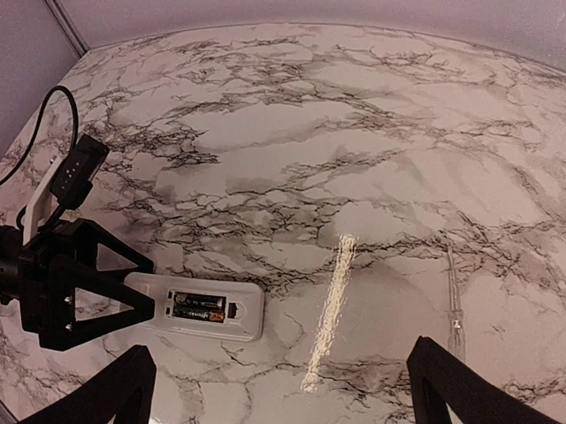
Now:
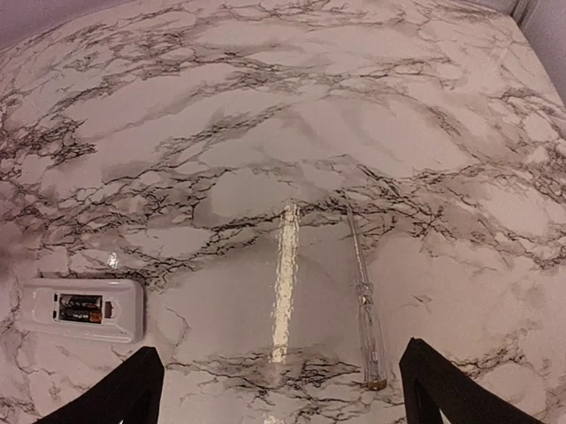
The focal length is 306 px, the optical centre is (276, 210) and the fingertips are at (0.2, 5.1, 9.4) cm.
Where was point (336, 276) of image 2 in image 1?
[435, 301]
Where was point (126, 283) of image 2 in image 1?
[251, 287]
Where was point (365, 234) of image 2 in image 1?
[460, 270]
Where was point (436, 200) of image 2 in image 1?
[515, 247]
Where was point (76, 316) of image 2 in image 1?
[193, 314]
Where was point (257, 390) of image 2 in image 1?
[357, 394]
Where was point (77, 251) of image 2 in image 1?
[195, 251]
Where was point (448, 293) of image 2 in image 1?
[518, 327]
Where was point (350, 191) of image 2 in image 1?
[450, 232]
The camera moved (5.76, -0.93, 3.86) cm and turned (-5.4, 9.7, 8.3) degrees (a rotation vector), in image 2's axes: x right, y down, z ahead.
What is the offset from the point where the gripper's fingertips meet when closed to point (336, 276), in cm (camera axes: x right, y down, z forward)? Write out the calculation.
Same point in image 1: (435, 301)
Lens distortion: too large to triangulate
Estimated depth ≈ 20.8 cm
Right of the camera ≈ 4.2 cm
Down from the camera ≈ 4.6 cm
Offset = (right, down, depth) − fingertips = (4.2, 4.6, 20.8) − (0.2, 5.1, 9.4) = (4.0, -0.5, 11.4) cm
Between the fingers? no
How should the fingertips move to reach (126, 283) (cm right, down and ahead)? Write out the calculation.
Same point in image 1: (251, 287)
Lens distortion: too large to triangulate
Estimated depth ≈ 20.1 cm
Right of the camera ≈ -11.0 cm
Down from the camera ≈ 5.4 cm
Offset = (right, down, depth) − fingertips = (-11.0, 5.4, 20.1) − (0.2, 5.1, 9.4) = (-11.2, 0.3, 10.7) cm
Between the fingers? no
